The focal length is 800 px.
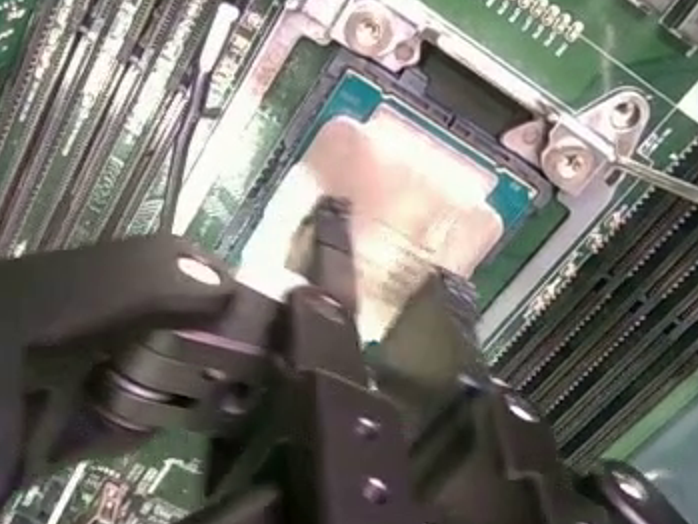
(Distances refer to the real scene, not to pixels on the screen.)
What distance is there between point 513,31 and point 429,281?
4.8 cm

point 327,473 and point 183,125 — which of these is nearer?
point 327,473

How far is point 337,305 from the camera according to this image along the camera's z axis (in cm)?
12.2

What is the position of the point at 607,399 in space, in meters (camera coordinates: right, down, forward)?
(0.061, 0.033, 0.189)

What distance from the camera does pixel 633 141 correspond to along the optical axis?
16.1cm

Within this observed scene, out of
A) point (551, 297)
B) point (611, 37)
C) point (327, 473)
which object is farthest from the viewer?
point (551, 297)

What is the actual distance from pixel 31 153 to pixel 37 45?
0.022 meters

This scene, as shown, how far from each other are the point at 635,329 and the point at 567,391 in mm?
21

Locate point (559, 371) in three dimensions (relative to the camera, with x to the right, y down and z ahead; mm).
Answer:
(49, 26, 185)

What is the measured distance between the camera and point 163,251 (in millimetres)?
109

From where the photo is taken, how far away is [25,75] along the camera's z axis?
0.501 feet

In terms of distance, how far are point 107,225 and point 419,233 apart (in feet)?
0.216

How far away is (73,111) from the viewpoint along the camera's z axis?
157 mm

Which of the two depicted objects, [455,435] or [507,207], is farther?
[507,207]

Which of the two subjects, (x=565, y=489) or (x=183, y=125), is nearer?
(x=565, y=489)

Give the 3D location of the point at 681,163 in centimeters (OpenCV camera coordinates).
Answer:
(6.6, -1.9, 16.4)

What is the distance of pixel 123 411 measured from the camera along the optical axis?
10.1 cm

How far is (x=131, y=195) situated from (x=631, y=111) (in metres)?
0.101

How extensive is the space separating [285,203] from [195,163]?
0.021 m

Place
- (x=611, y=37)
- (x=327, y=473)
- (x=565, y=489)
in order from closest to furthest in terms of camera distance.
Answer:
(x=327, y=473), (x=565, y=489), (x=611, y=37)

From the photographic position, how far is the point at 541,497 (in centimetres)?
9.6

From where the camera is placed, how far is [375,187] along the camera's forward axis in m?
0.158

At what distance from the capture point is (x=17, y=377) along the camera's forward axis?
73 millimetres
